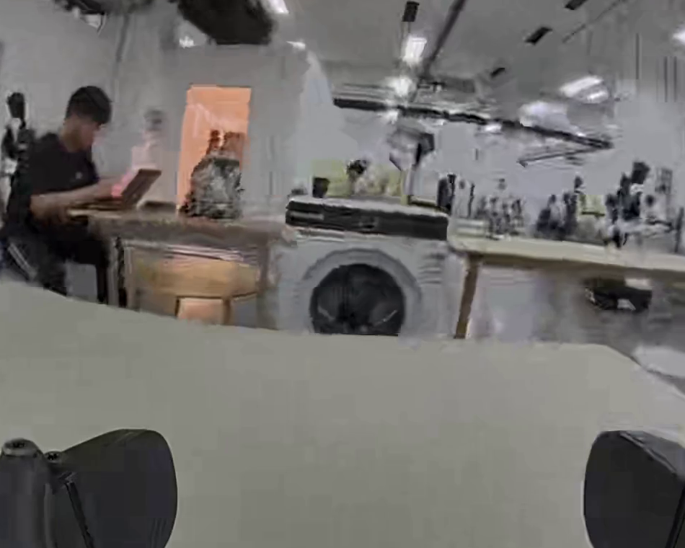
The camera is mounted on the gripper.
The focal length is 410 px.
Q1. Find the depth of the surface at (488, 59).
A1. 7.86m

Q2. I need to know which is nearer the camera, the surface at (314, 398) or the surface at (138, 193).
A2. the surface at (314, 398)

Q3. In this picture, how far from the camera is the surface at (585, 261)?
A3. 1.40m

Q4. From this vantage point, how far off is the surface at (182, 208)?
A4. 1.77m

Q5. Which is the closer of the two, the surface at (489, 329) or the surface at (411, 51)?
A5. the surface at (489, 329)

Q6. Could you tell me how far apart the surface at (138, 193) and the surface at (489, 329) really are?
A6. 2.78m

